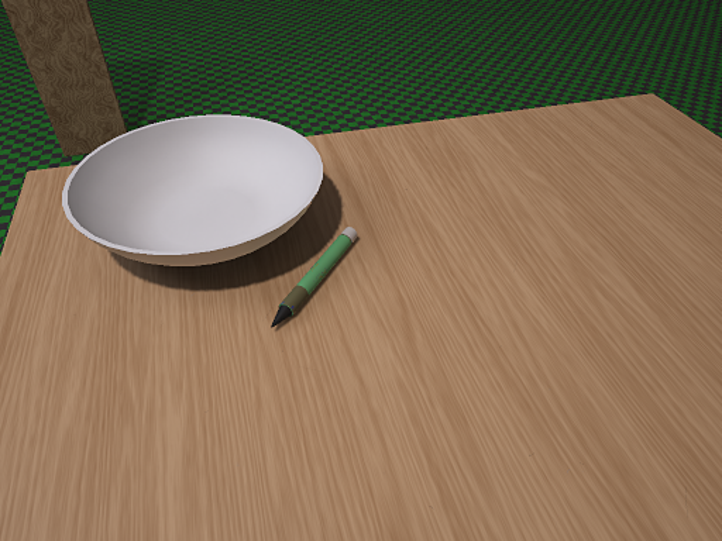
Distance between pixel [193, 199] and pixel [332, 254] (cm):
12
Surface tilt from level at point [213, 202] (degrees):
0
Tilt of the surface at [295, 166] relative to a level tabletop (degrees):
49
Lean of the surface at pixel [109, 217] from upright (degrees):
51
